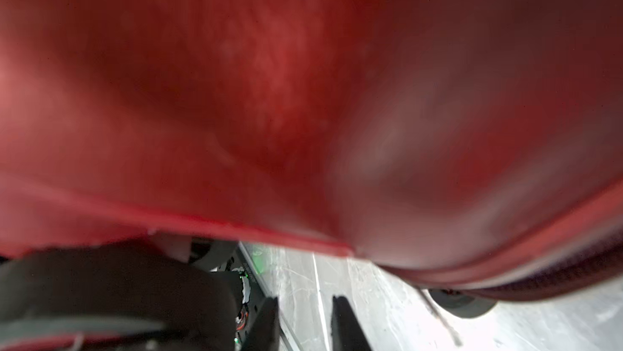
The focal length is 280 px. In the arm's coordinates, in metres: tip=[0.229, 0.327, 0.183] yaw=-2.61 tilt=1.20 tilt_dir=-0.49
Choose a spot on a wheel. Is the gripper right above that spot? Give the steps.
Wheel: at (466, 306)
Where the gripper would land: (298, 309)
Error right in the image ≈ -0.025 m, after correcting for the viewing angle (in raw pixels, the point is right of the landing spot)
Error up in the image ≈ -0.004 m
Image right, in the arm's axes = (cos(yaw), sin(yaw)) = (cos(-2.61), sin(-2.61)) = (-0.862, -0.507)
Image up, in the arm's axes = (-sin(yaw), cos(yaw)) = (0.507, -0.862)
Move = error right × image right + error up × image up = -0.025 × (-0.862, -0.507) + (-0.004) × (0.507, -0.862) = (0.020, 0.016) m
New position = tip + move = (0.229, 0.327) + (0.020, 0.016) = (0.249, 0.343) m
Distance to move = √(0.020² + 0.016²) = 0.026 m
Lined up (within 0.02 m)? 0.026 ≥ 0.02, so no
